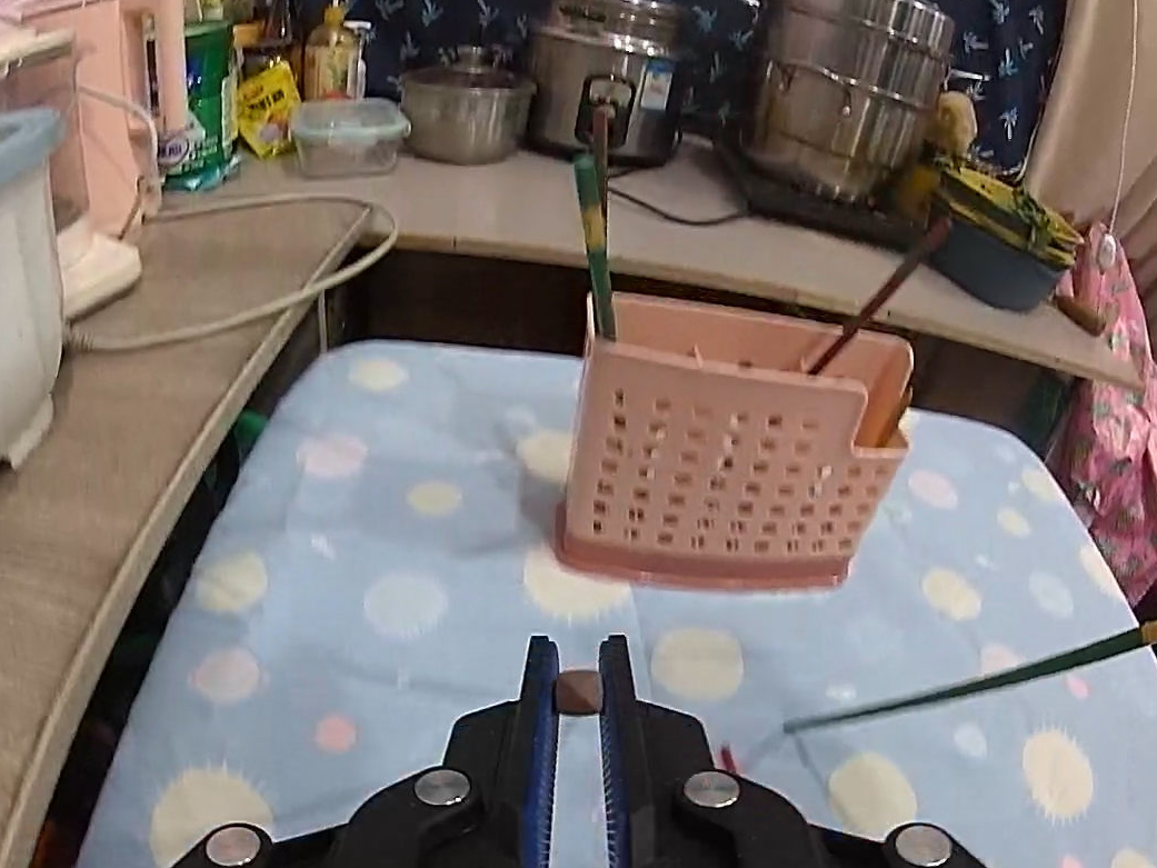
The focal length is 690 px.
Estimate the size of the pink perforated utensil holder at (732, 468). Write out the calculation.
Physical span ≈ 16.0 cm
Opposite edges: (716, 587), (759, 315)
Span in the image = √((759 − 716)² + (587 − 315)²) = 275 px
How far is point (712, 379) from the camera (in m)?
0.311
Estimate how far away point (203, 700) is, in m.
0.290
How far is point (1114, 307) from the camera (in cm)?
88.6
